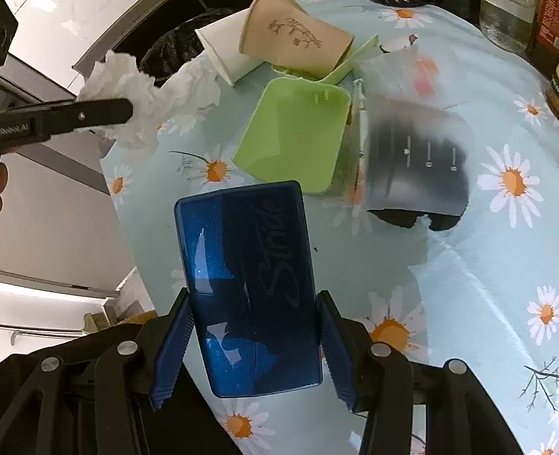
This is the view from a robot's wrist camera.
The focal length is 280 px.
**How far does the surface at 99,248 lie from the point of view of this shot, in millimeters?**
1066 mm

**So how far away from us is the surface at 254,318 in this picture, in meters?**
0.102 m

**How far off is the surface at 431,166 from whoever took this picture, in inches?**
4.6 in

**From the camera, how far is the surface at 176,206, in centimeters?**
10.1 cm

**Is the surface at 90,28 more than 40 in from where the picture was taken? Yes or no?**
no

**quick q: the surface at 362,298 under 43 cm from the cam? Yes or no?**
yes

